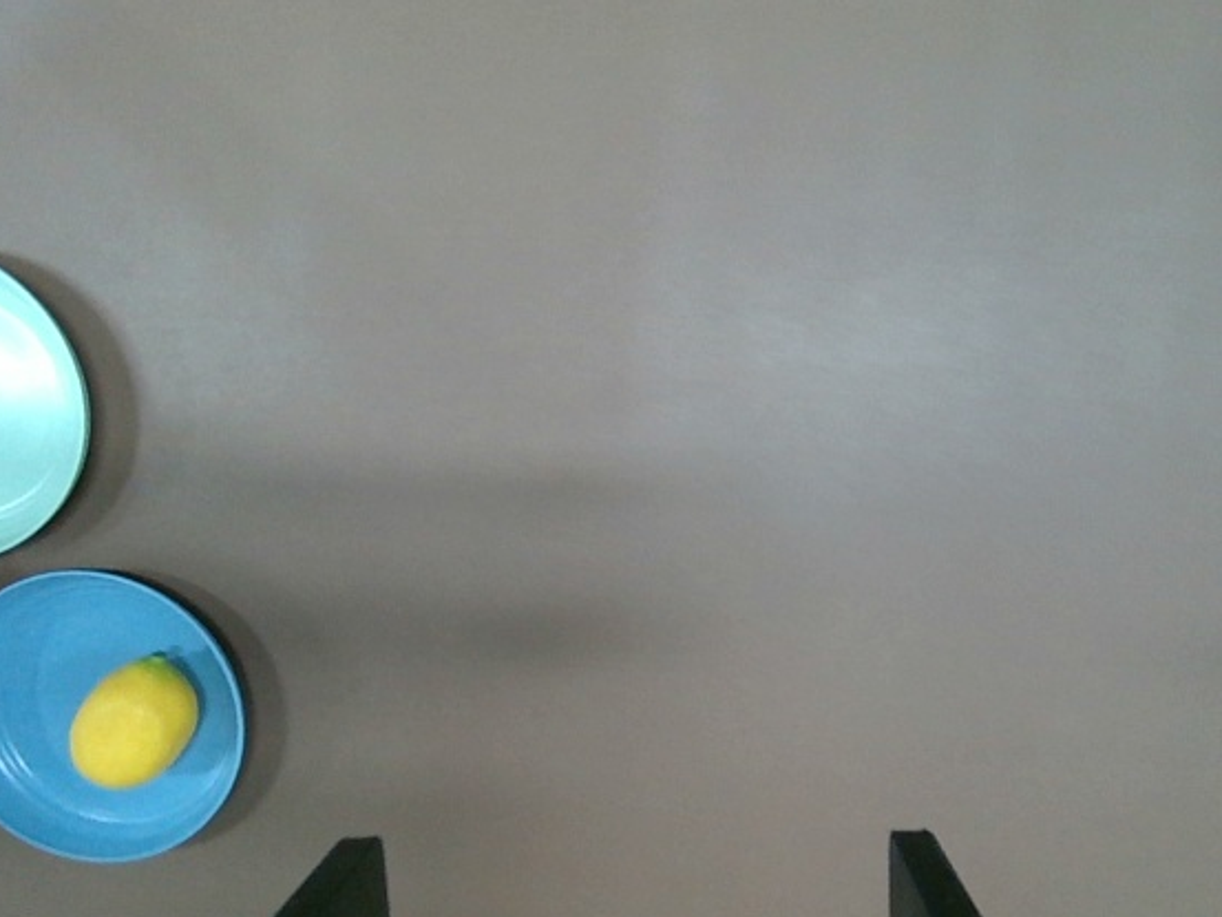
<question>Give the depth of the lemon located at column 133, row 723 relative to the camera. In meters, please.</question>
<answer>About 0.513 meters</answer>
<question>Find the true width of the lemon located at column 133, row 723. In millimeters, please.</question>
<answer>About 82 millimeters</answer>
